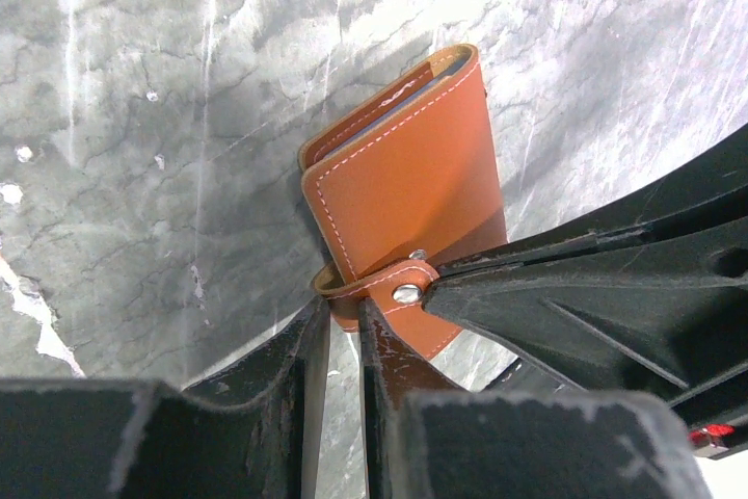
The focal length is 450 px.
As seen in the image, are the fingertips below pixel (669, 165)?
Yes.

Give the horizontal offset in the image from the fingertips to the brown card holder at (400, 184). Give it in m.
I need to move sideways to line up with the brown card holder, and the move is 0.018 metres to the right.

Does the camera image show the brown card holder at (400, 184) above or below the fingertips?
The brown card holder at (400, 184) appears above the fingertips in the camera image.

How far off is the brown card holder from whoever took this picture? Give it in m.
The image puts the brown card holder at a depth of 0.136 metres.

